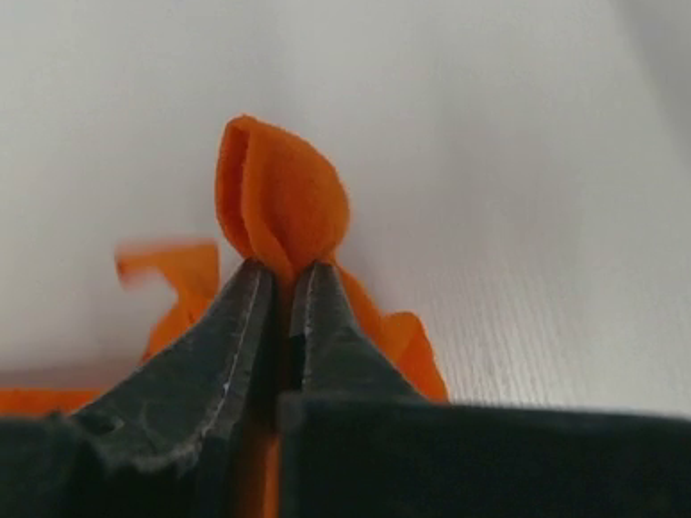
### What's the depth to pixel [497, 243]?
Around 30.2 cm.

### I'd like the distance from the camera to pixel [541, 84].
Around 30.6 cm.

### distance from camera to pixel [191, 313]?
Around 30.3 cm.

